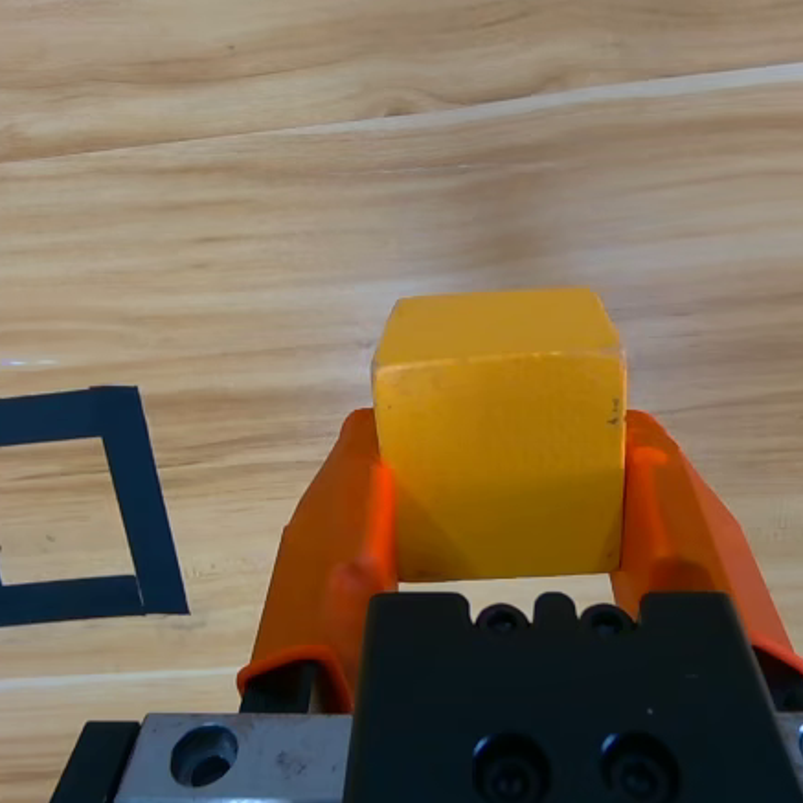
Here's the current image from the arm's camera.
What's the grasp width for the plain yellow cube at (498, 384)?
1.6 inches.
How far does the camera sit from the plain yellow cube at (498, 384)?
4.6 inches.
